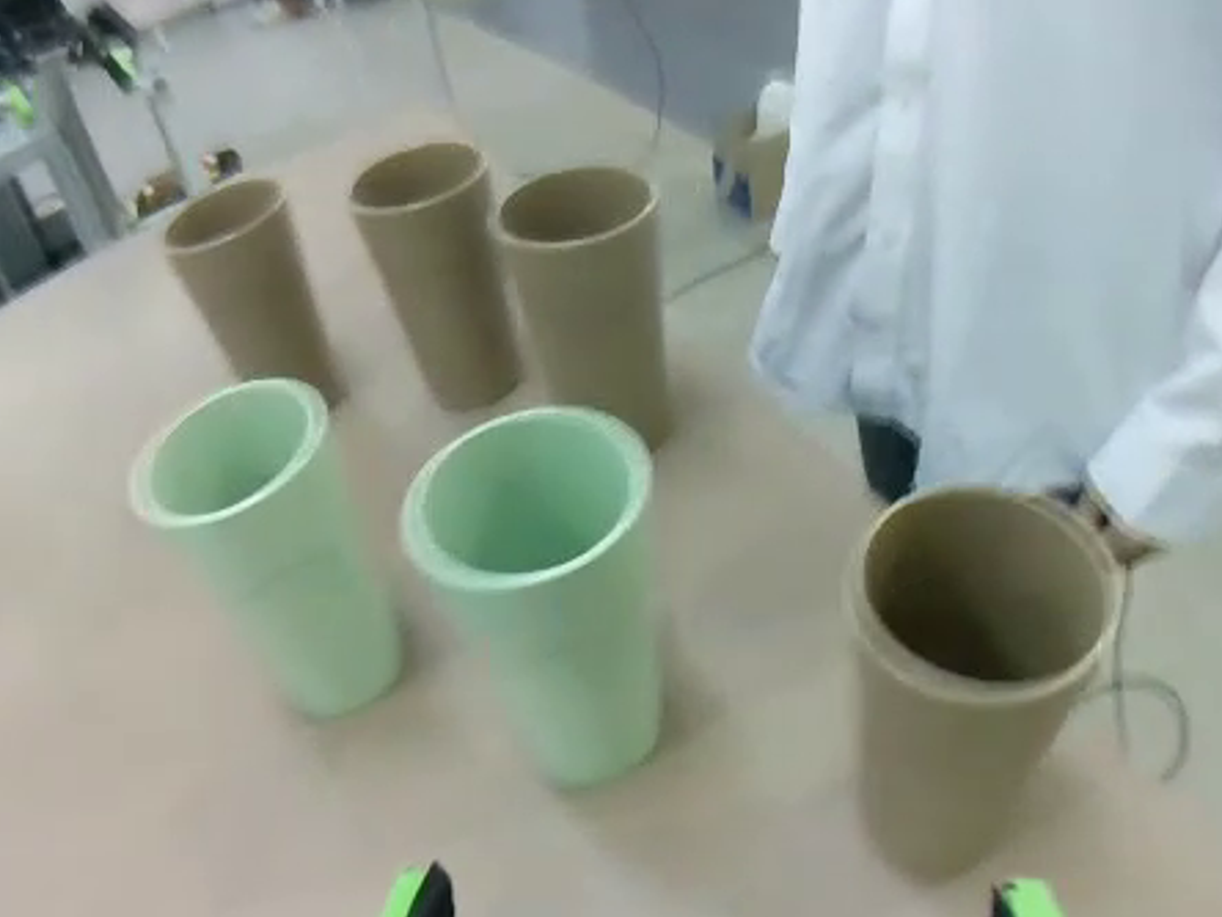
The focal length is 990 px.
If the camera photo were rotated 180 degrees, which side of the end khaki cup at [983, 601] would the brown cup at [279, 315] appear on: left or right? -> right
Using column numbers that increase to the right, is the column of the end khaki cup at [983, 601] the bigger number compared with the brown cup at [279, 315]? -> yes
